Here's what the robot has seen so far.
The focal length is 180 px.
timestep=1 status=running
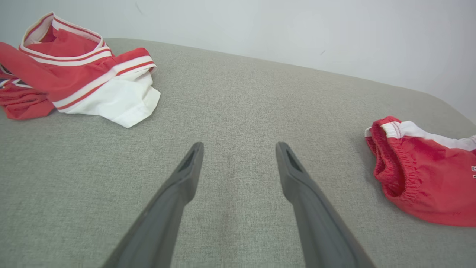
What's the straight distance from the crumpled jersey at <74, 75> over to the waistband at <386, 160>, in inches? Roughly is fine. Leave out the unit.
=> 15
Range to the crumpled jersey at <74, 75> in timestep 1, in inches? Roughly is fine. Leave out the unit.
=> 8
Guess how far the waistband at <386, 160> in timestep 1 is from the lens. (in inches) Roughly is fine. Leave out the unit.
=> 8
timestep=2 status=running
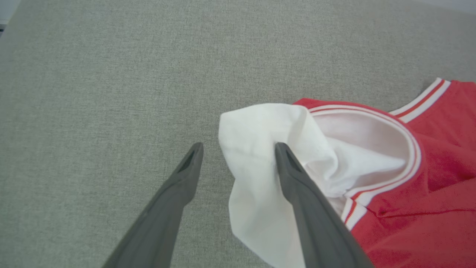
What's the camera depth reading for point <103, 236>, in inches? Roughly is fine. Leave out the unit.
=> 5
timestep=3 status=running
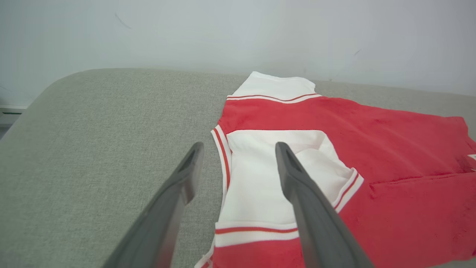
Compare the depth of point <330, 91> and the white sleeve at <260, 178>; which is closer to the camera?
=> white sleeve at <260, 178>
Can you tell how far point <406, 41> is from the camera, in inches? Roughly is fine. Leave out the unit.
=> 17
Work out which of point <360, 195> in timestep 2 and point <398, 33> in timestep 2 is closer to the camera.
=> point <360, 195> in timestep 2
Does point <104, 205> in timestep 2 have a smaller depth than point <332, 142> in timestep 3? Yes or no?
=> yes
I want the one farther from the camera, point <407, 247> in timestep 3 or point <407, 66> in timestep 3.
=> point <407, 66> in timestep 3
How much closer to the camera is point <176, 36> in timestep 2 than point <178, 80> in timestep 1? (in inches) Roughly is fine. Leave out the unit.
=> 5
